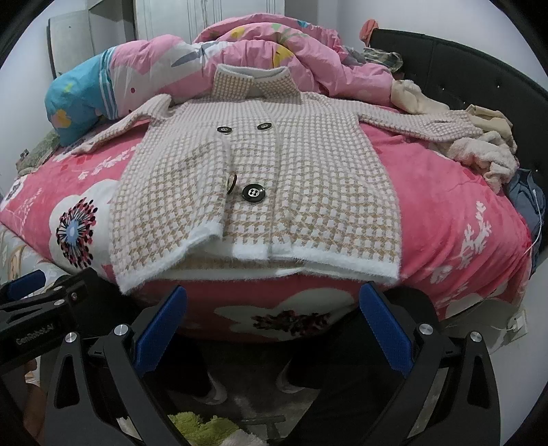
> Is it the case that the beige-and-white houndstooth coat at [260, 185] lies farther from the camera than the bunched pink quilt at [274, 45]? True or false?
False
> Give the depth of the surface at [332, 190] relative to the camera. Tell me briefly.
It's about 25.5 centimetres away.
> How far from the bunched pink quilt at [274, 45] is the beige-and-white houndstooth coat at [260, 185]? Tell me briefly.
I'd say 54.2 centimetres.
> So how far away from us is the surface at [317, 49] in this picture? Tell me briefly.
I'd say 47.0 centimetres.
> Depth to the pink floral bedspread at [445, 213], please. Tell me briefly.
It's about 24.3 centimetres away.
